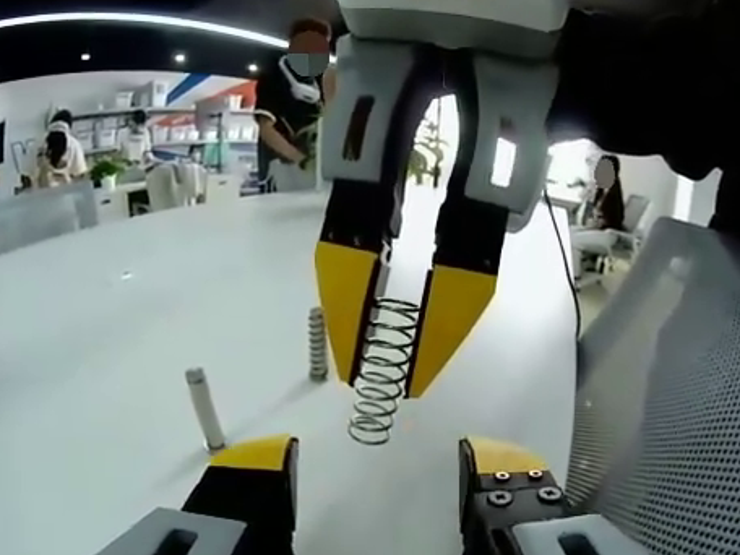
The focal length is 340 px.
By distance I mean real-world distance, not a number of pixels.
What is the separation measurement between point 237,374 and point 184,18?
4.47 m

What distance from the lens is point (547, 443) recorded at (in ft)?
0.63

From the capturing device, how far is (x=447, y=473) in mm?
176

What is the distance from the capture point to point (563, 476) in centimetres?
16.4

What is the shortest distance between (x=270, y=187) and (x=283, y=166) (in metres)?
0.13

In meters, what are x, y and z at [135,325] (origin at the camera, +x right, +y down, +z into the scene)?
(-0.259, 0.051, 0.313)

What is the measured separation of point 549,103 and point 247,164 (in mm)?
4235

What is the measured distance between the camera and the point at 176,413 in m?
0.20

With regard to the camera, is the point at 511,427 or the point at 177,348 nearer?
the point at 511,427

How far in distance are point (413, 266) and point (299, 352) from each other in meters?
0.29

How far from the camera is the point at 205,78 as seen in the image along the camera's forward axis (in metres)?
3.71

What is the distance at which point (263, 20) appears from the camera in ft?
10.50

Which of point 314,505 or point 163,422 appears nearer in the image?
point 314,505

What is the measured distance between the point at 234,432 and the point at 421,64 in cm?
22.8

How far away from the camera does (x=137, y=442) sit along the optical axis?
0.17 meters

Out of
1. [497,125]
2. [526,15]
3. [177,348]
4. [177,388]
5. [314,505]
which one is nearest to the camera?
[526,15]

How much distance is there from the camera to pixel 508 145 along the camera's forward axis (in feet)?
0.34

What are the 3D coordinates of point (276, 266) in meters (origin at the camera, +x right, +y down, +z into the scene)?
(-0.144, -0.016, 0.516)

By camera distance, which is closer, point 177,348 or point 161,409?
point 161,409

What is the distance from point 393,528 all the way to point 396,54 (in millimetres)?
212

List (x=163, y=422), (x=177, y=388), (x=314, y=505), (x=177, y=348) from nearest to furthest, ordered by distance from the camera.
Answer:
1. (x=314, y=505)
2. (x=163, y=422)
3. (x=177, y=388)
4. (x=177, y=348)

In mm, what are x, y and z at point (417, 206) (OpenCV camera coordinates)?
(165, -246, 1174)

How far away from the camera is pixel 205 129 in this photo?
141.07 inches
